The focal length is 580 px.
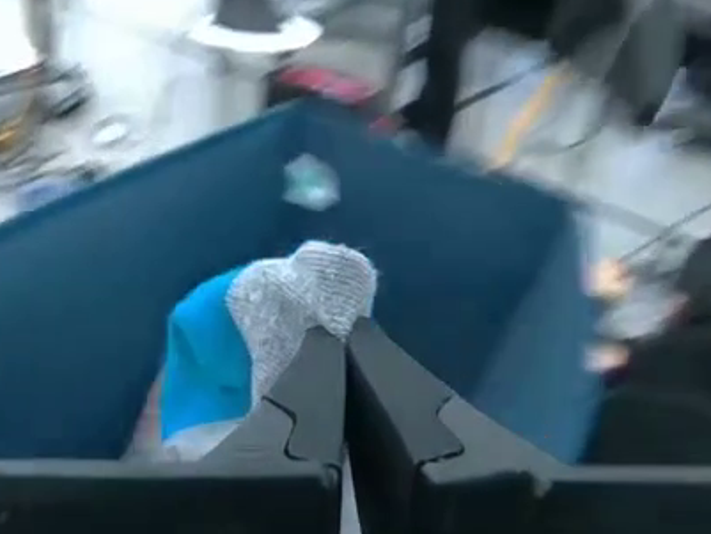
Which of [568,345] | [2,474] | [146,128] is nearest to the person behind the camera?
[2,474]

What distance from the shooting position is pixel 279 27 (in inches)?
75.12

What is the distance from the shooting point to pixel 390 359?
0.09 m

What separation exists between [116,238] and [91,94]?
292.4 centimetres

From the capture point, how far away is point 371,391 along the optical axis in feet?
0.26

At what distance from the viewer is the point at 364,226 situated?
51.6 cm

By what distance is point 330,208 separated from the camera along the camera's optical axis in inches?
20.85

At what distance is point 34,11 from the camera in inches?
107.85

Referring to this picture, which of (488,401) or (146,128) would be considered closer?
(488,401)

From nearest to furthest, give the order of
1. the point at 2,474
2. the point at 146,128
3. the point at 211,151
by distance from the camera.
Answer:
the point at 2,474, the point at 211,151, the point at 146,128

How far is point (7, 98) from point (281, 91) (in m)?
1.37

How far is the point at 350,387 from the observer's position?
8.7 centimetres

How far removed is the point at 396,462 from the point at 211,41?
1.95 metres

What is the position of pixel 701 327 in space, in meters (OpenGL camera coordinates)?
(0.375, -0.065, -0.669)

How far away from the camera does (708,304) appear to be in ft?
2.08

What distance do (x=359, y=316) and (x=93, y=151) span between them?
8.574ft

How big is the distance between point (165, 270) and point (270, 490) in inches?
15.72

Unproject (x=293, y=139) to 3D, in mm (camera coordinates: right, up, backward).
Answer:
(-58, 117, -523)

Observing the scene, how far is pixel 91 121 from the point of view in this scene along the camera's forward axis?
2629mm

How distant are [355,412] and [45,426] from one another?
0.34 meters

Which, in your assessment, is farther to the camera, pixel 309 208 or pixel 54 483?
pixel 309 208

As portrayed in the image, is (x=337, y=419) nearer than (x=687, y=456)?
Yes

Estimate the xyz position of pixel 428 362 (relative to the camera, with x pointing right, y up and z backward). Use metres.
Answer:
(0.062, -0.084, -0.518)
